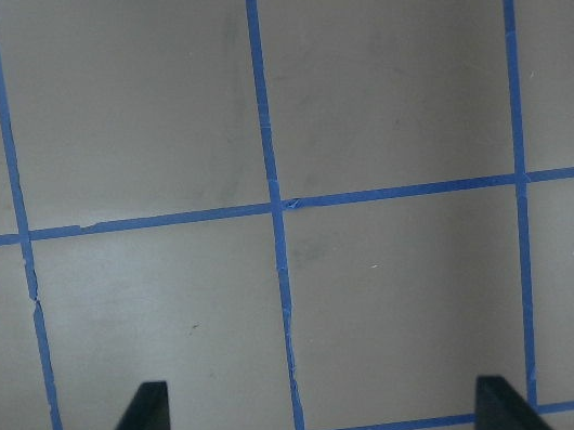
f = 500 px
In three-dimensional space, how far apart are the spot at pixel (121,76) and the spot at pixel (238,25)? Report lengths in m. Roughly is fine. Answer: 0.12 m
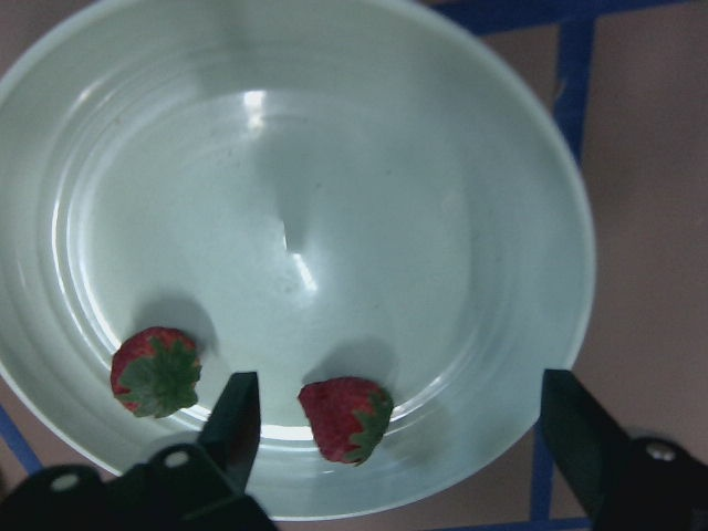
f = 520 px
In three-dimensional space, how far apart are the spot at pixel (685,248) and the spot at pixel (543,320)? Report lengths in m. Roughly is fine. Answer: 0.06 m
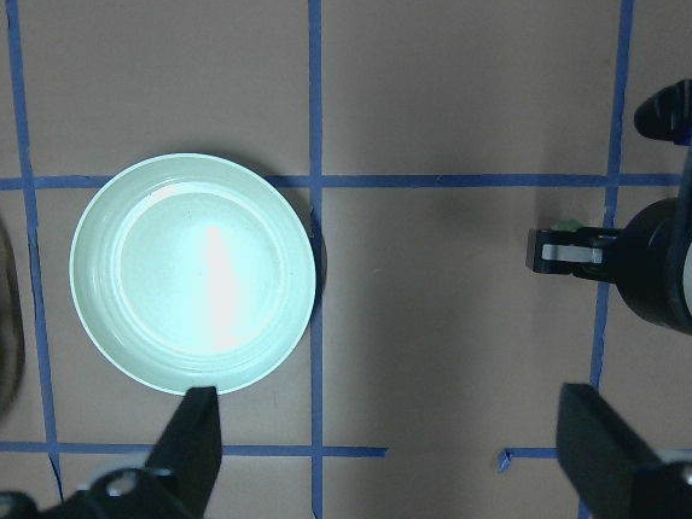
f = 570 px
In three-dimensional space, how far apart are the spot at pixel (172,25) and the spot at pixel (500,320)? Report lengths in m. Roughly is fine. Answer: 0.36 m
